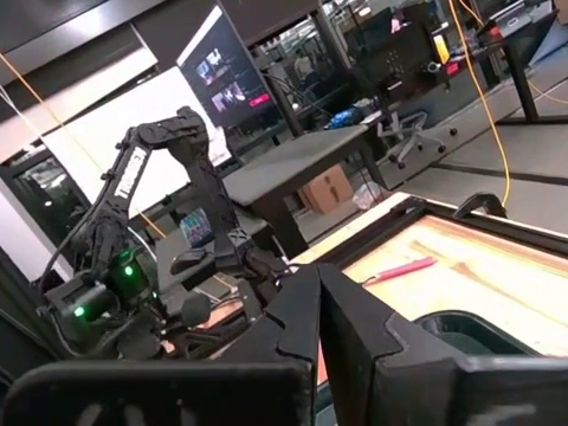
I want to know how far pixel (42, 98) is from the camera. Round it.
124 inches
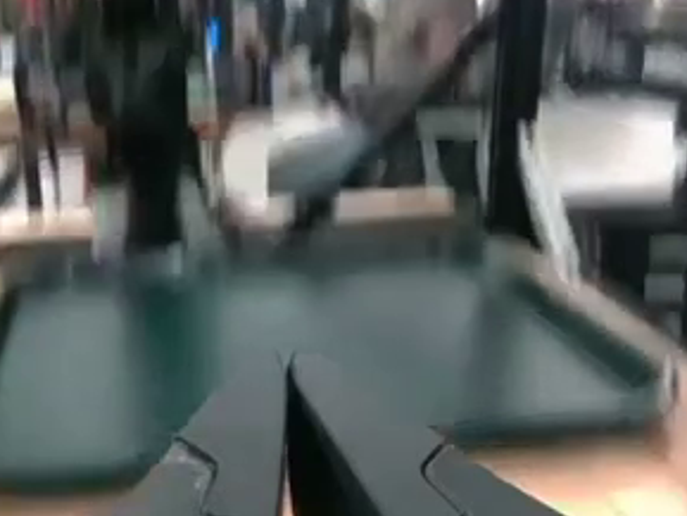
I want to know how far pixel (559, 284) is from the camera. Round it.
27 inches
